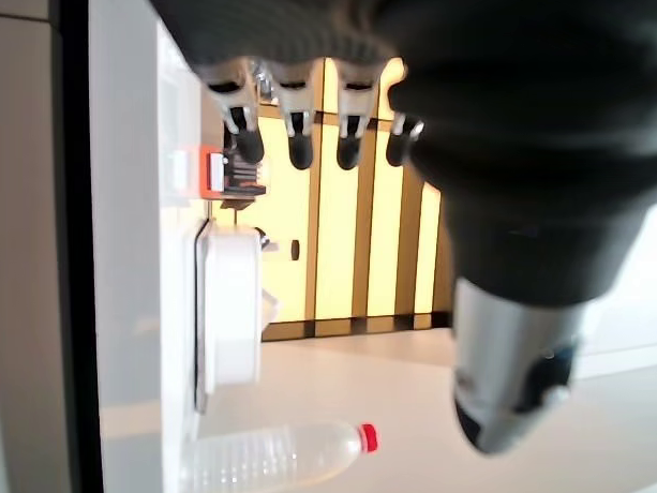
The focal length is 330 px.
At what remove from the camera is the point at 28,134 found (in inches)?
8.04

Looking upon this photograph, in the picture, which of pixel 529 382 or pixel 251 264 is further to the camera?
pixel 251 264

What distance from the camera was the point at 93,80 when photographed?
0.679ft

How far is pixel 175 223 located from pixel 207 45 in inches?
9.22

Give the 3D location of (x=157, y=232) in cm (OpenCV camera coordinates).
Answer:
(-11.3, -0.9, 22.7)

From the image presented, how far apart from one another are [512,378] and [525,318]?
1.5cm

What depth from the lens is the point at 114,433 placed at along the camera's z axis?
9.51 inches

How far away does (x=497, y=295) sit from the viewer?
0.217ft

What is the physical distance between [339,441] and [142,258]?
32.0 centimetres

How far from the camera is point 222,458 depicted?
0.36 meters

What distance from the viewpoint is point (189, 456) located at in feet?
1.17

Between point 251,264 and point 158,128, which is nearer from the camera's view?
point 158,128

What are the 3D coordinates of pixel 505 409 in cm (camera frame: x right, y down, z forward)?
(4.0, 3.7, 7.3)

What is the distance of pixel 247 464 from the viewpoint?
0.36 meters

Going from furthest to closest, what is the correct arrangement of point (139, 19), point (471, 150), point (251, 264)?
point (251, 264), point (139, 19), point (471, 150)

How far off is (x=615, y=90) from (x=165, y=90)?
0.27 meters

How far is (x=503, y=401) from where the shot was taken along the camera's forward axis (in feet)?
0.24

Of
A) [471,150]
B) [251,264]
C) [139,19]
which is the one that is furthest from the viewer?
[251,264]

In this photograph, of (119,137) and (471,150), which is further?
(119,137)

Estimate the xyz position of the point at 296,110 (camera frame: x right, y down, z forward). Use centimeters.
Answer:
(-1.5, -6.5, 16.8)

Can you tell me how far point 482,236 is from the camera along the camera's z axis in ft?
0.21

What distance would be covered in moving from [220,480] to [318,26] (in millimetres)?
417
